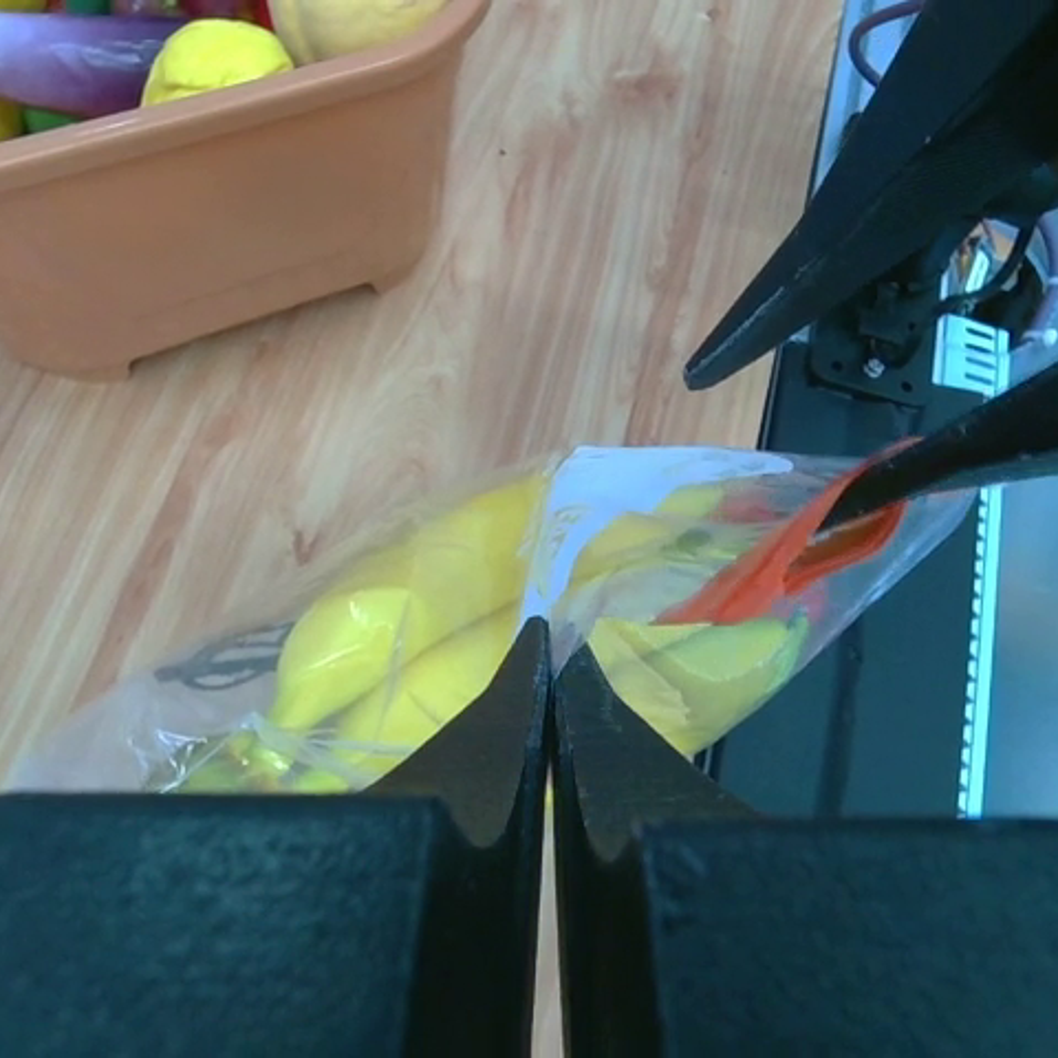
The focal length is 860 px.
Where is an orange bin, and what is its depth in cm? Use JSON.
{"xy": [98, 243], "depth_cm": 31.5}
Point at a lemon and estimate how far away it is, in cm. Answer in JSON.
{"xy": [217, 54], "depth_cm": 30.0}
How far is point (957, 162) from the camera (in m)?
0.129
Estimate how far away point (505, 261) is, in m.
0.473
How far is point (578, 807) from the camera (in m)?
0.077
